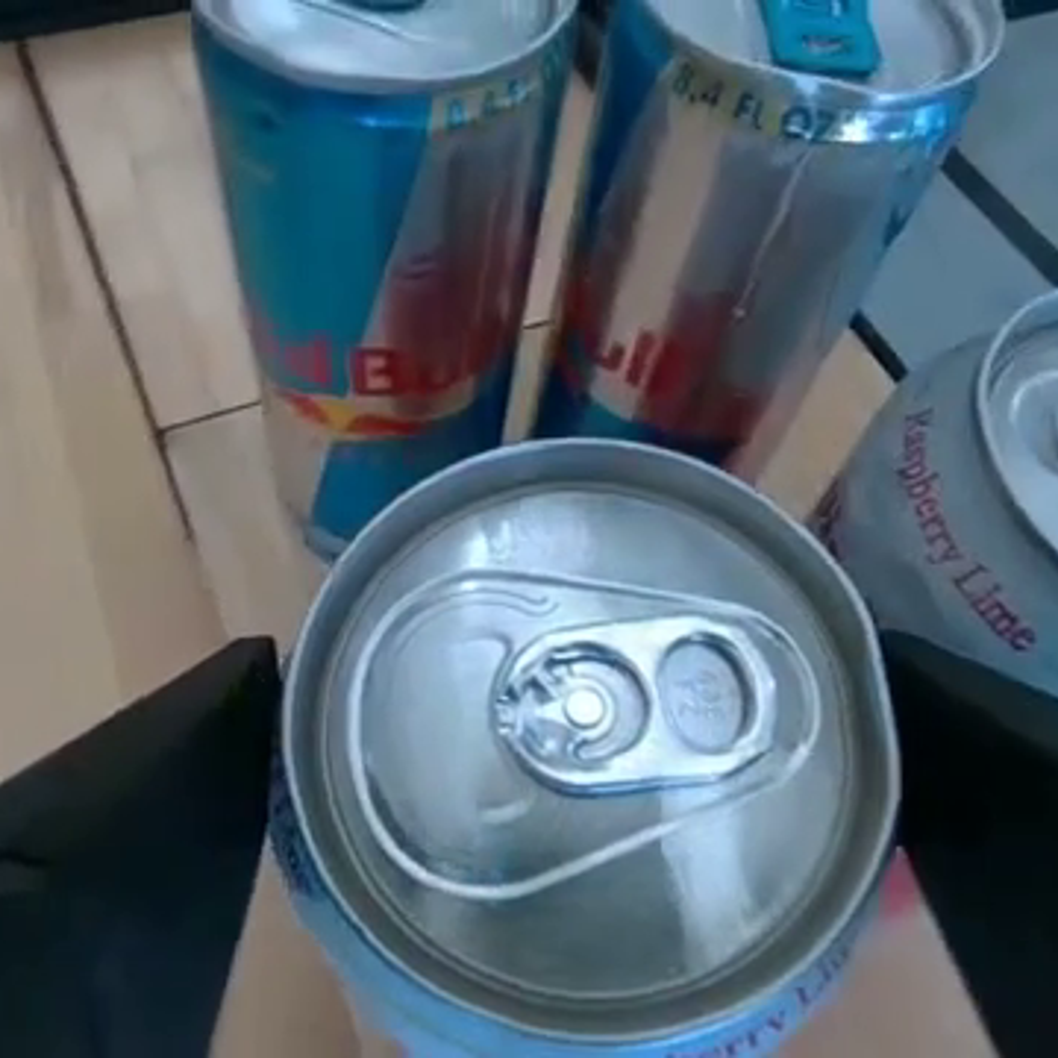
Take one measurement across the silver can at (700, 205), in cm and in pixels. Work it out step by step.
True span ≈ 4.7 cm
Opposite edges: (586, 184), (889, 242)
Span in pixels = √((889 - 586)² + (242 - 184)²) = 309 px
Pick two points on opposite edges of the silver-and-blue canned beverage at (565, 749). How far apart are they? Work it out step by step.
True span ≈ 5.4 cm
Opposite edges: (283, 749), (894, 749)
Span in pixels = 894 - 283 = 611 px
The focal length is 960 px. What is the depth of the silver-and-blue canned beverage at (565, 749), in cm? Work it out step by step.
Distance from the camera = focal length · true span / span in pixels = 960 · 5.4 / 611 = 8.5 cm
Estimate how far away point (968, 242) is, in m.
1.52
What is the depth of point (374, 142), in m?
0.12
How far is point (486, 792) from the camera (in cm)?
8.0
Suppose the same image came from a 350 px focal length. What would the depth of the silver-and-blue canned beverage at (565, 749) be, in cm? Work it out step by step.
Distance from the camera = focal length · true span / span in pixels = 350 · 5.4 / 611 = 3.1 cm
